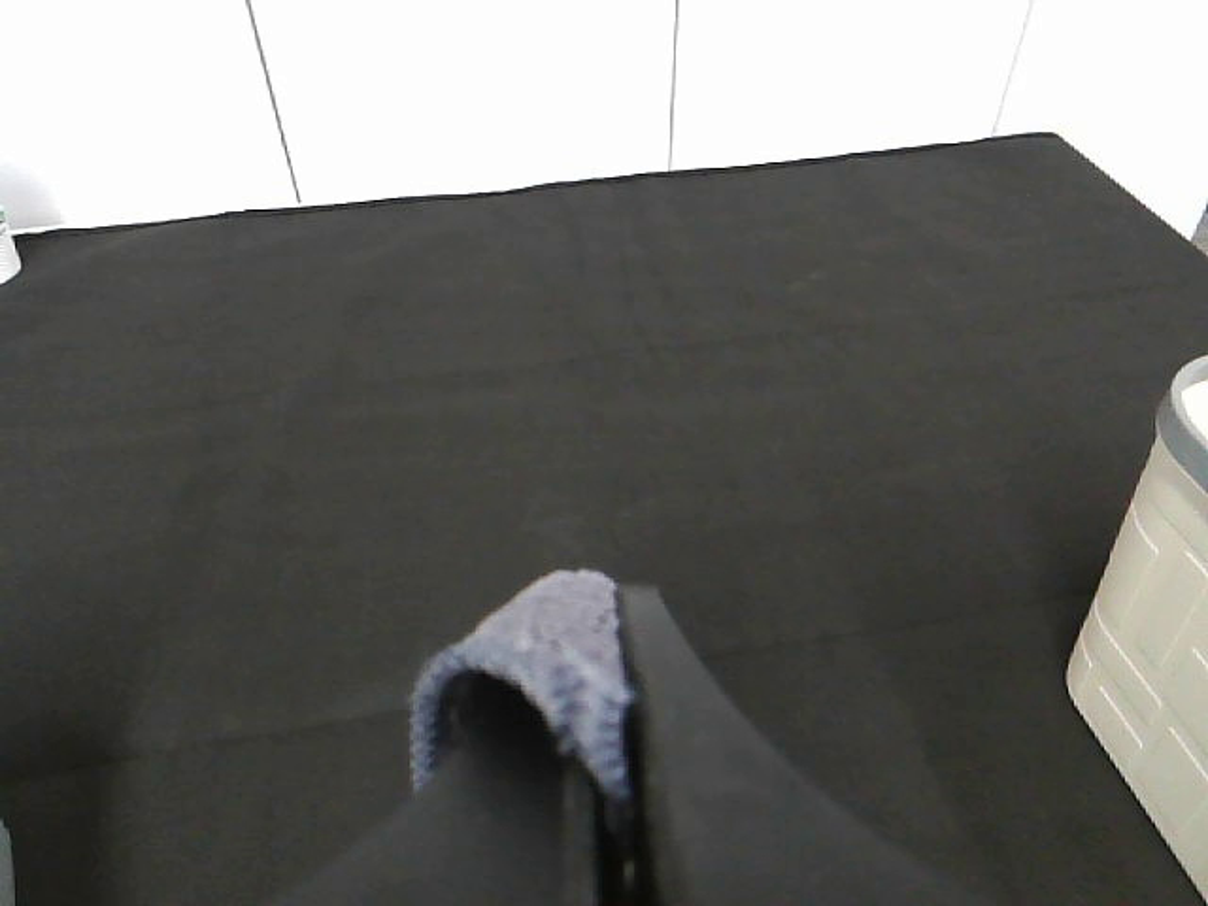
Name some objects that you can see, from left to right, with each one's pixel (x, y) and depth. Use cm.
white object: [114, 110], 90.1 cm
white object: [378, 99], 94.0 cm
white object: [757, 82], 100.9 cm
white object: [1122, 83], 111.8 cm
white object: [1137, 674], 46.5 cm
white object: [1195, 397], 41.4 cm

